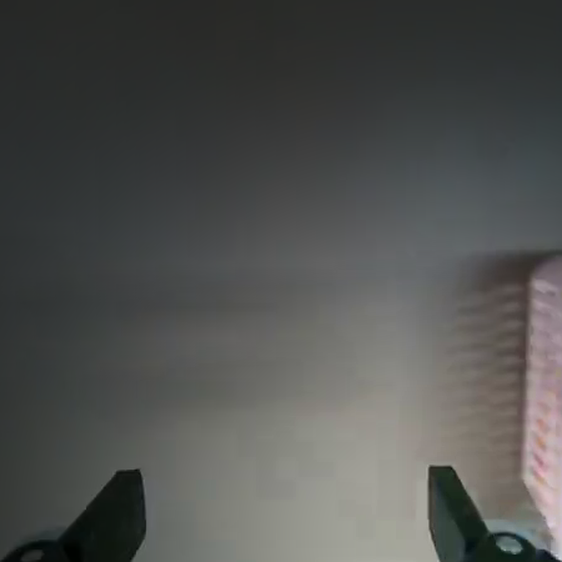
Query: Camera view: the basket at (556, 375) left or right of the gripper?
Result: Right
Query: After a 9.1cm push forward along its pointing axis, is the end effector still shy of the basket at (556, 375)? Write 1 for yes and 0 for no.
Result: 1
